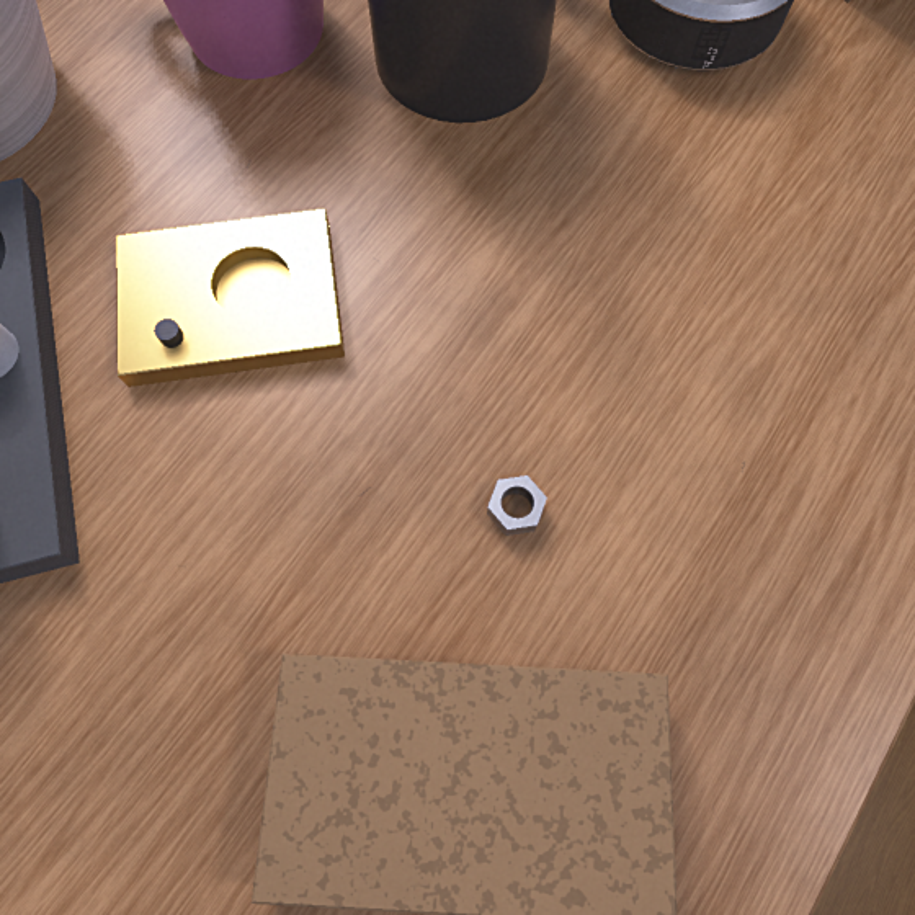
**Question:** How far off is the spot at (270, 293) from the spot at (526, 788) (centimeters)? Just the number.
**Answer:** 21.5

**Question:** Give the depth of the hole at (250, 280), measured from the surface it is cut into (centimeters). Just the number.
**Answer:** 0.8

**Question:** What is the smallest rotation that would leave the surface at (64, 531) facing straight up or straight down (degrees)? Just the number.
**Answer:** 88

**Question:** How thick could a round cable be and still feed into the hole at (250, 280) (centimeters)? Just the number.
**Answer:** 3.3

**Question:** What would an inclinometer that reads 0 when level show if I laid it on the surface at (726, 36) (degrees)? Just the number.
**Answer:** 90

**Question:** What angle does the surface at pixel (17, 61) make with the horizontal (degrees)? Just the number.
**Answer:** 76

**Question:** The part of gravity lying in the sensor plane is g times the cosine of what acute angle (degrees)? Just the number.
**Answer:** 70

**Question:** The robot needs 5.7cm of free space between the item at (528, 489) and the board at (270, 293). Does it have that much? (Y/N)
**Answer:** Y.

